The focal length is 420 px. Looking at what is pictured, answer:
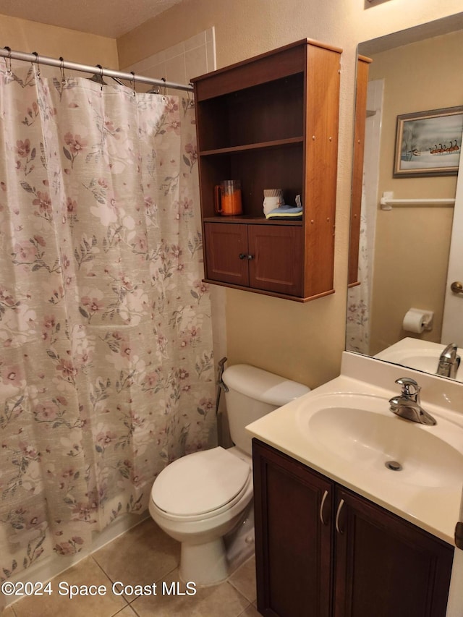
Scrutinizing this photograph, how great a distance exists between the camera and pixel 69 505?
5.81ft

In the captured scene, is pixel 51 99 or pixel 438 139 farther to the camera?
pixel 51 99

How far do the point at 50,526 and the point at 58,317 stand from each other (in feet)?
3.03

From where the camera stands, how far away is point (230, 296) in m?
2.02

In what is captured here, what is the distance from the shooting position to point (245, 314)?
1.97 meters

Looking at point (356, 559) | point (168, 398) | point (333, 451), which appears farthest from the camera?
point (168, 398)

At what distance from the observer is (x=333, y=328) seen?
64.9 inches

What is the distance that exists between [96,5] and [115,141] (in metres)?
0.69

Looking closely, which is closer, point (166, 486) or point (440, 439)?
point (440, 439)

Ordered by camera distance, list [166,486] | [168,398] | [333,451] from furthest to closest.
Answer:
[168,398], [166,486], [333,451]

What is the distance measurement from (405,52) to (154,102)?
95 centimetres

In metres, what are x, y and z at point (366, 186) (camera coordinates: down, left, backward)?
(-0.42, -0.46, -1.43)

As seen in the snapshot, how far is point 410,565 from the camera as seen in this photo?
1.02 m

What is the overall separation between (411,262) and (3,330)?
56.8 inches

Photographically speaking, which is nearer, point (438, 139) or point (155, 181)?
point (438, 139)

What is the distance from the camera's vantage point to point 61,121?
152 cm

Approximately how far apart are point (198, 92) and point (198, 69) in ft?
0.95

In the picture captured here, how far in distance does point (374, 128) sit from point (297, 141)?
0.84 ft

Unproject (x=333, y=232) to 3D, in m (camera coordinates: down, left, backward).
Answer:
(-0.28, -0.37, -1.53)

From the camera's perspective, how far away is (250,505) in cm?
179

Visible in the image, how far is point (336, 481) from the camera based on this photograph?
112 cm

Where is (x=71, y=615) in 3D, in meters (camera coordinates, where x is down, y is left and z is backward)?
(1.21, 0.63, -1.65)

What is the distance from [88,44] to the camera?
6.95 ft
